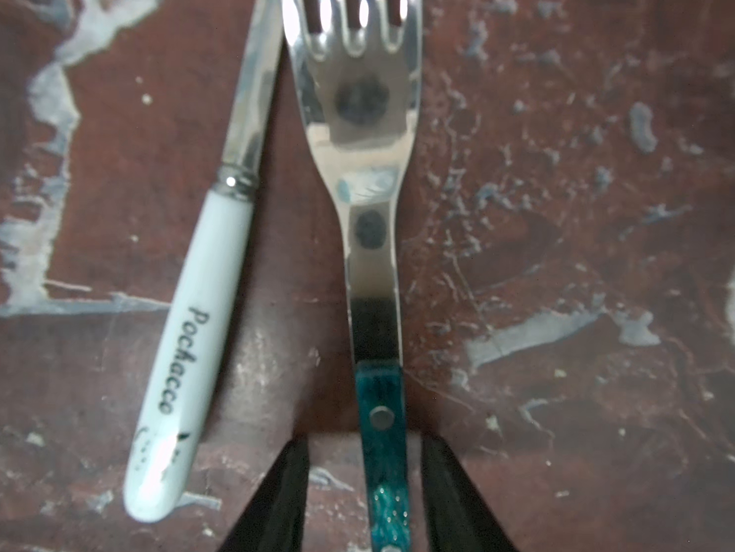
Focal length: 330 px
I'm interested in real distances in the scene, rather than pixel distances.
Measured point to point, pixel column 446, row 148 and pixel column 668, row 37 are 1.9 inches apart.
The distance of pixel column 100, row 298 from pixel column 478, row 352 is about 3.8 inches.
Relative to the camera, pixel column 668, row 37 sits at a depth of 2.6 inches.
